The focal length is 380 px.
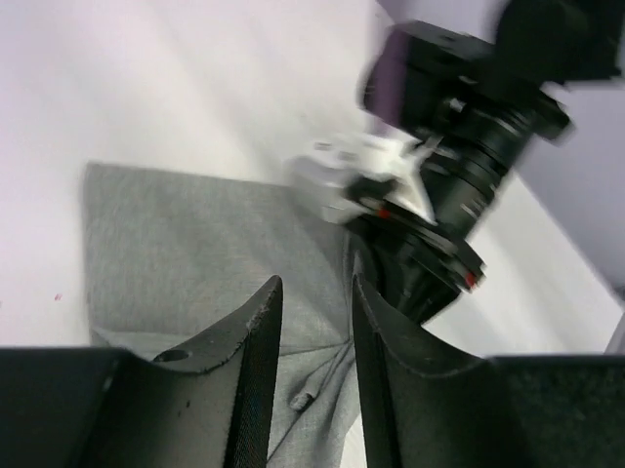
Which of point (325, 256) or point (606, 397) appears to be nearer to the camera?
point (606, 397)

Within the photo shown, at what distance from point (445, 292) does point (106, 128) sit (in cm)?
29.9

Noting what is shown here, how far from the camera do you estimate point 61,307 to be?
0.24m

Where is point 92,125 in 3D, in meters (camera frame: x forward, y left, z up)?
(0.310, 0.184, 0.091)

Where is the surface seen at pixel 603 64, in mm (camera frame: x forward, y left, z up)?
(187, -140, 84)

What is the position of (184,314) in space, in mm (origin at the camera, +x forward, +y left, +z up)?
(272, 95, -56)

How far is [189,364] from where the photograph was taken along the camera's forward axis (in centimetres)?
6.9

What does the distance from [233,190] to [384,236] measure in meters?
0.16

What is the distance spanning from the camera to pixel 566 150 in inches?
21.64

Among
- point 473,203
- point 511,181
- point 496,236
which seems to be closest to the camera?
point 473,203

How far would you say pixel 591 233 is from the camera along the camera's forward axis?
57.3 centimetres

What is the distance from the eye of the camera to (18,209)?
0.849 ft

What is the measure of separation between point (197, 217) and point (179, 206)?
1.7cm

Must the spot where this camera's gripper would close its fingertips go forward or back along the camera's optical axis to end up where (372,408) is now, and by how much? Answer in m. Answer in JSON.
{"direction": "back", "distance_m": 0.058}

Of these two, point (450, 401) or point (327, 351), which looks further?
point (327, 351)

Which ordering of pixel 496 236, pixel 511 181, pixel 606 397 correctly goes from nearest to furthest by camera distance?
pixel 606 397 < pixel 496 236 < pixel 511 181

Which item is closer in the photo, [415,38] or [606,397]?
[606,397]

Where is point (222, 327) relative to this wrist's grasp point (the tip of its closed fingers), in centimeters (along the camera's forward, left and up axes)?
(-5.3, 2.2, -0.4)

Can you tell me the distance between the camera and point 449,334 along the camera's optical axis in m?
0.36

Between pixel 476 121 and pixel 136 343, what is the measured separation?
0.862ft

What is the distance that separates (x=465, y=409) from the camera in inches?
1.67

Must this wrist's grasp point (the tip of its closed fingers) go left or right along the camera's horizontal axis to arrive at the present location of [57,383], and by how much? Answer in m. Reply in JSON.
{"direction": "left", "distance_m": 0.021}

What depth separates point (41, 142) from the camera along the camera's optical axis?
28.7 cm

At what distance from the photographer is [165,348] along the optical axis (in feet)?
0.84

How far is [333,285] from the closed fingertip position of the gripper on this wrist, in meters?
0.19

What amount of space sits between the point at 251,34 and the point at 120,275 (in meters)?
0.33

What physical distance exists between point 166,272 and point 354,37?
43.1 cm
